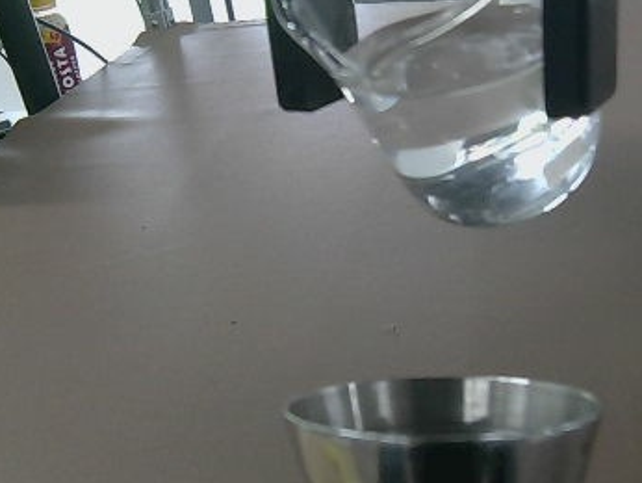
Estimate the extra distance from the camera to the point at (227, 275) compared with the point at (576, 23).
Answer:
42.1 centimetres
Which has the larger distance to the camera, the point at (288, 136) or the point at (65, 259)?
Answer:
The point at (288, 136)
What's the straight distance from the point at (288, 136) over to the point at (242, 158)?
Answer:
5.6 centimetres
